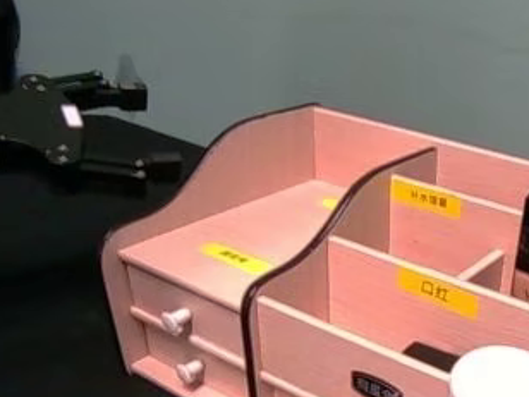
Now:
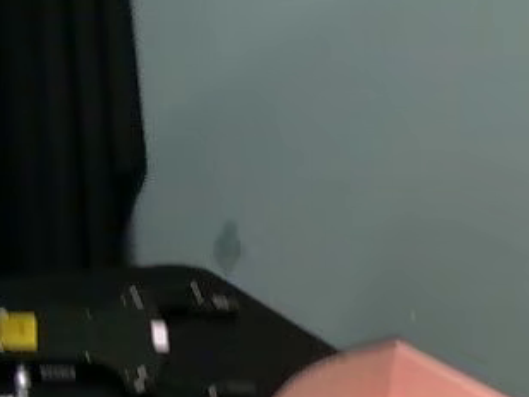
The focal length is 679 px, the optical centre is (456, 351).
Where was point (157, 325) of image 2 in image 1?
[67, 108]
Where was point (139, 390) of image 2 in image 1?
[64, 162]
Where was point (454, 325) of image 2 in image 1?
[372, 110]
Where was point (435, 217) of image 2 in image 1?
out of view
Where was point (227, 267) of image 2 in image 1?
hidden
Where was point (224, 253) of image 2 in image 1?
hidden
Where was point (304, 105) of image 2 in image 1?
out of view
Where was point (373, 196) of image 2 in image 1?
out of view
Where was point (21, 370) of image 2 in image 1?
out of view
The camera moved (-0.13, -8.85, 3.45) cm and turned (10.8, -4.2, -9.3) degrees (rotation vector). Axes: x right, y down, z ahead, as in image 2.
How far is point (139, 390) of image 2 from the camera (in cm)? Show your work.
In image 1: (64, 162)
Lens distortion: small
Corrected for the turn = (64, 162) rotated by (-10.8, 4.2, 9.3) degrees = (164, 247)
Shift in y = 247 - 390 = -143 px
Pixels from centre = 247 - 351 = -104 px
Depth = (focal length * move down - pixels from centre * move ahead) / shift = (679 * (-8.85) - (-104) * 3.45) / (-143) = (-6009.15 - (-358.8)) / (-143) = -5650.35 / (-143) = 39.5 cm
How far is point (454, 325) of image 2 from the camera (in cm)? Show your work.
In image 1: (372, 110)
Lens distortion: small
Corrected for the turn = (372, 110) rotated by (-10.8, 4.2, 9.3) degrees = (453, 241)
Shift in y = 241 - 325 = -84 px
Pixels from centre = 241 - 351 = -110 px
Depth = (focal length * move down - pixels from centre * move ahead) / shift = (679 * (-8.85) - (-110) * 3.45) / (-84) = (-6009.15 - (-379.5)) / (-84) = -5629.65 / (-84) = 67.0 cm
